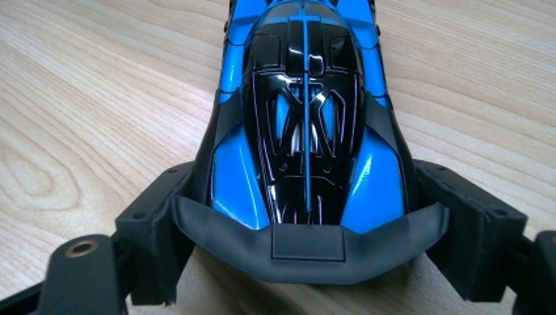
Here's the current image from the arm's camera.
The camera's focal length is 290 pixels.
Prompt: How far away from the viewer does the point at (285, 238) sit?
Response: 6.4 cm

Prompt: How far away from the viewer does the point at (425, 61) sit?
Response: 14.5 cm

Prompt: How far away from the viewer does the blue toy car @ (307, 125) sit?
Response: 7.8 cm

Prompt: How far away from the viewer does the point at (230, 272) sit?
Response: 9.8 cm

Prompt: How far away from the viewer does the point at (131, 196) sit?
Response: 11.1 cm

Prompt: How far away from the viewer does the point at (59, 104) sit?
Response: 13.3 cm

